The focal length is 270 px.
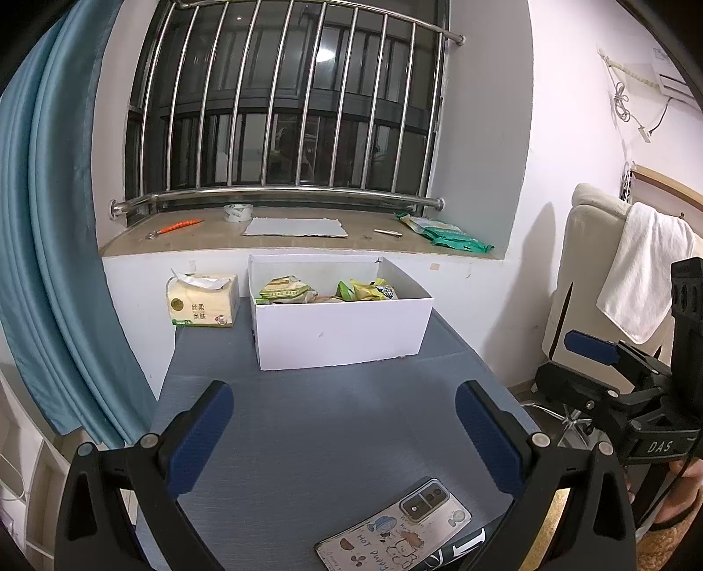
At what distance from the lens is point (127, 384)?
535 mm

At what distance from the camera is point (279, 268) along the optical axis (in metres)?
0.535

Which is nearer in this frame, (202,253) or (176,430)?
(176,430)

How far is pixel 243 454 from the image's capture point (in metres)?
0.269

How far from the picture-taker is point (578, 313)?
1.916ft

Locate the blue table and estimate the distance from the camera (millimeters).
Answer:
(308, 439), 306 millimeters

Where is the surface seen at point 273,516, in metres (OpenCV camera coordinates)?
(-0.075, 0.218, 0.208)

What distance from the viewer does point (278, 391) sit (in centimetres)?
36.9

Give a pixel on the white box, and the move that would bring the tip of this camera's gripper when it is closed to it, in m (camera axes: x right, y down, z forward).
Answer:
[343, 334], offset (-0.005, 0.011, 0.279)

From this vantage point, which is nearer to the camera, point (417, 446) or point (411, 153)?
point (417, 446)

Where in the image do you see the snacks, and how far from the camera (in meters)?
[293,290], 0.396 meters

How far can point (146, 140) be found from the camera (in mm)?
662

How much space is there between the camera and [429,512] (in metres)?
0.217

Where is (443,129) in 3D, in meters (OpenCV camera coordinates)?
(0.430, -0.780, 0.966)

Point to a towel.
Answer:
[646, 272]

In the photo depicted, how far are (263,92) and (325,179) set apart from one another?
1.429 ft

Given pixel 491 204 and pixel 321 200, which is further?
pixel 321 200

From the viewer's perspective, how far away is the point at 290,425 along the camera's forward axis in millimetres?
321

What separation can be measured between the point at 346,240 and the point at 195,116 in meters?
0.761

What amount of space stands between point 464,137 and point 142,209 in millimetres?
1319

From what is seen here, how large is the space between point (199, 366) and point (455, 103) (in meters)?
1.272

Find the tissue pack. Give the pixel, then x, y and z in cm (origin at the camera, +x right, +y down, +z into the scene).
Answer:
(203, 301), at (-26.3, -0.5, 44.9)
